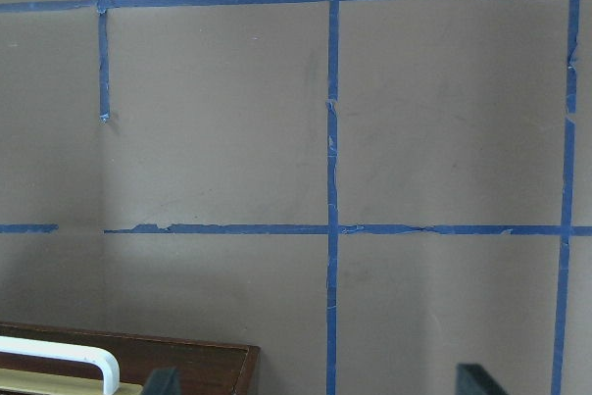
which way to nudge the arm for the white handle located at (94,355), left or right
Left.
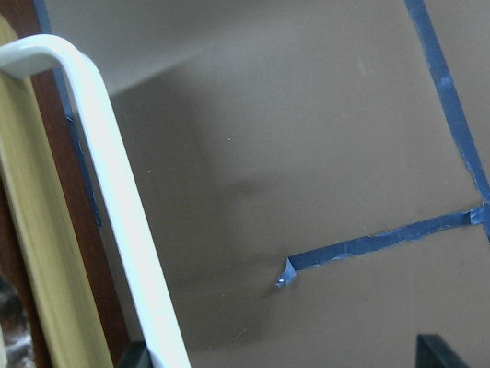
which way to nudge the arm for the white handle located at (27,56), left or right
Left.
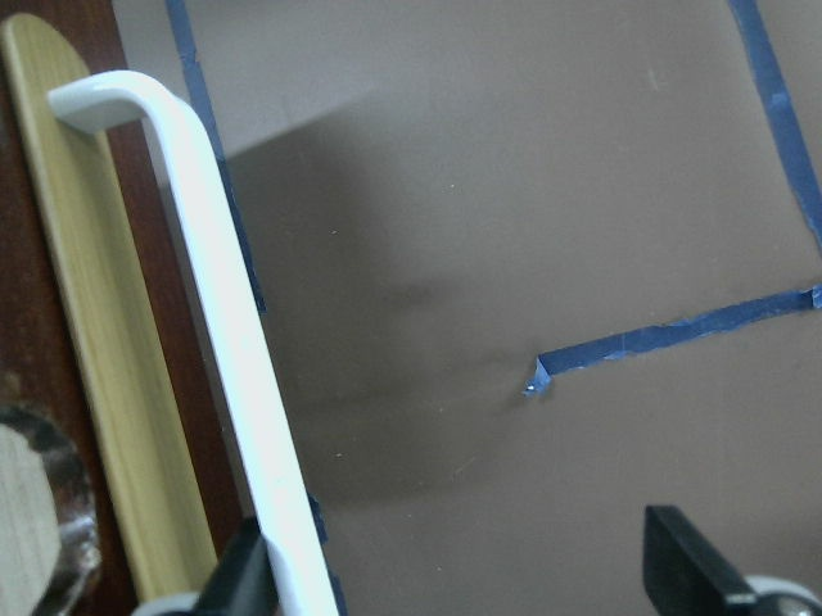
which way to nudge the arm for the white handle located at (100,102), left or right
Left.
